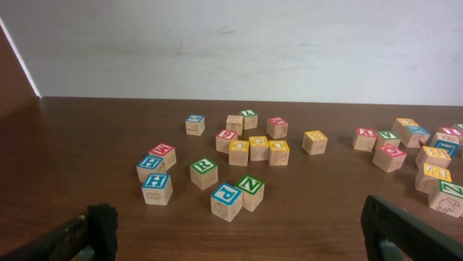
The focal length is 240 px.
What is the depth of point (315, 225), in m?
0.291
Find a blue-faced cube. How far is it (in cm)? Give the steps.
Location: (227, 195)
Edge pixels: (211, 194), (240, 208)
Size in pixels = sqrt((240 - 211)**2 + (208 - 194)**2) = 32 px
Physical size ~ 4.2 cm
Distance from the camera = focal length * physical size / size in pixels = 240 * 4.2 / 32 = 31.5 cm
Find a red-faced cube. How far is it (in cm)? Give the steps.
Location: (389, 156)
Edge pixels: (383, 169), (395, 147)
Size in pixels = sqrt((395 - 383)**2 + (169 - 147)**2) = 25 px
Physical size ~ 4.1 cm
Distance from the camera = focal length * physical size / size in pixels = 240 * 4.1 / 25 = 39.4 cm
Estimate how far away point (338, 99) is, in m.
0.613
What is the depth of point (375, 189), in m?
0.344
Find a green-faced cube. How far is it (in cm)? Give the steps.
Location: (203, 169)
Edge pixels: (191, 180), (217, 167)
Size in pixels = sqrt((217 - 191)**2 + (180 - 167)**2) = 29 px
Physical size ~ 4.4 cm
Distance from the camera = focal length * physical size / size in pixels = 240 * 4.4 / 29 = 36.4 cm
